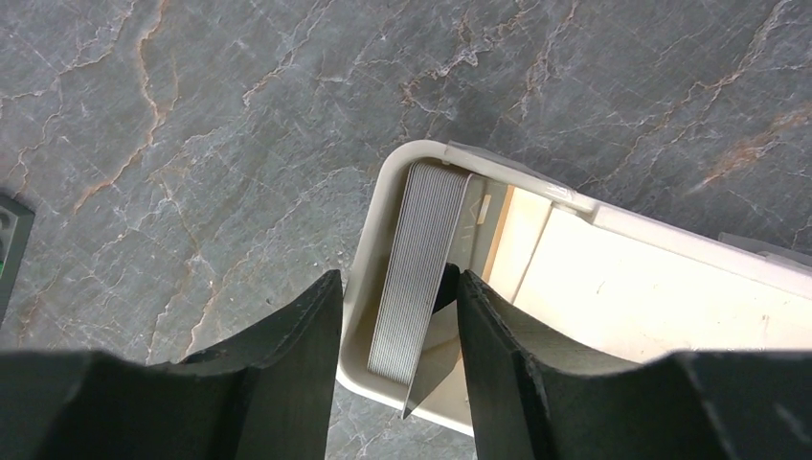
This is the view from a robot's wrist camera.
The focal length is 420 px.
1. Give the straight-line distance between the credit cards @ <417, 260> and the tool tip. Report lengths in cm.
1.2
